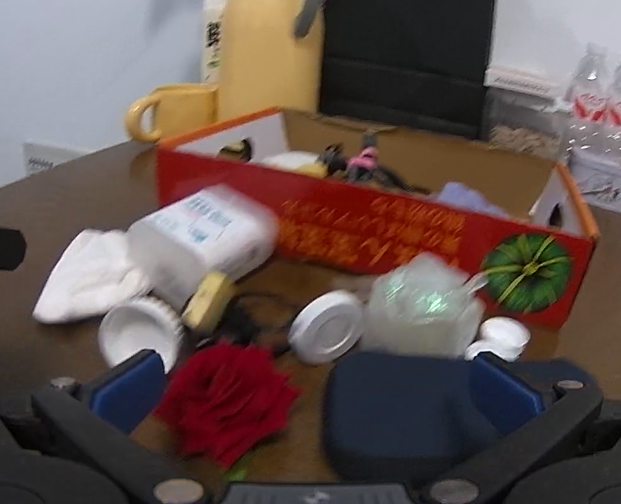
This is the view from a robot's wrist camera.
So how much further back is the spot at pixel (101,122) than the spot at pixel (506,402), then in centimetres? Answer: 93.2
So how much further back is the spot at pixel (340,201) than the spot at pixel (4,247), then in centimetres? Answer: 13.2
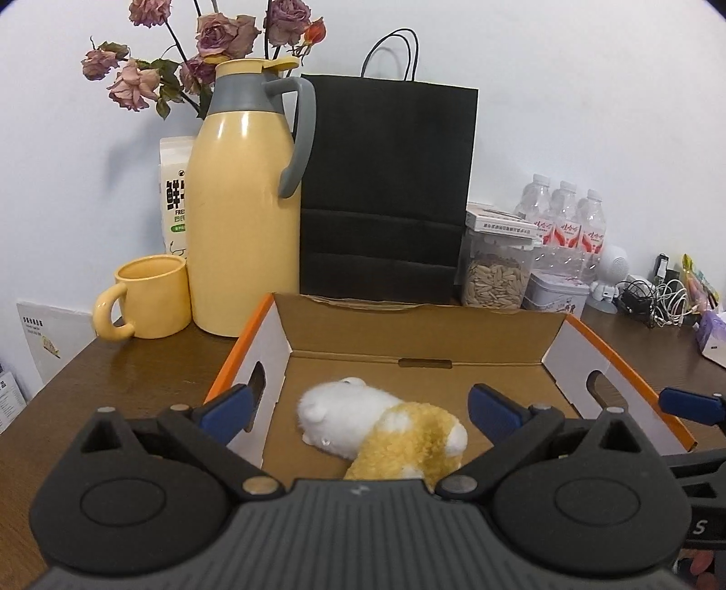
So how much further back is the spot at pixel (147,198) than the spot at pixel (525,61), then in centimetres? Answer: 11.6
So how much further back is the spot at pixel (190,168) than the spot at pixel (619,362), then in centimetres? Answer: 6.9
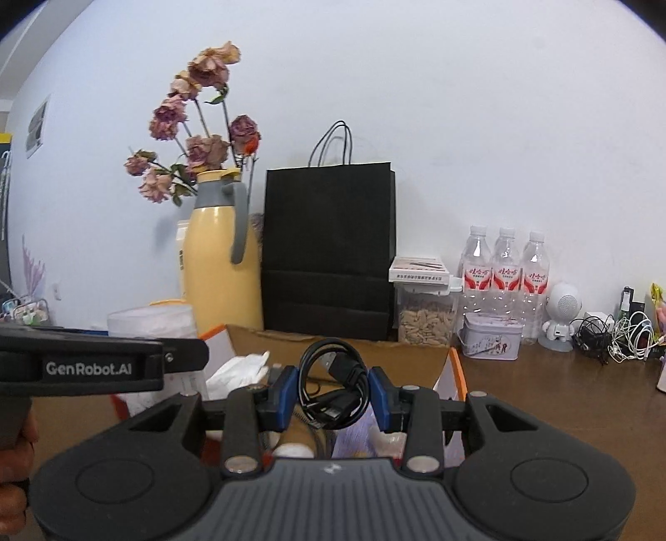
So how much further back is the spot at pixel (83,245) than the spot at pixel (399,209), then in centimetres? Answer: 34.4
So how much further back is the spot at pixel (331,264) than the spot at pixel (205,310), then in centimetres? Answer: 8.1
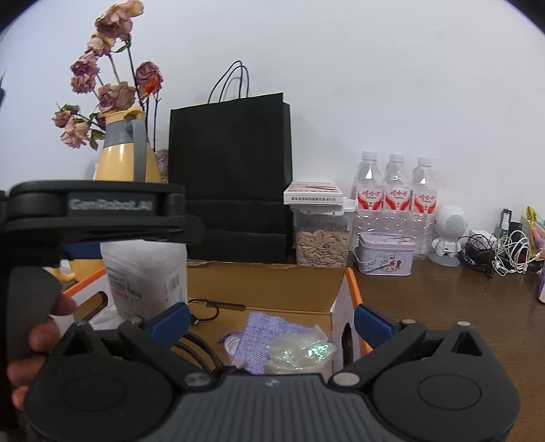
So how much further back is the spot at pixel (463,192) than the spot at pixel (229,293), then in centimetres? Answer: 13.0
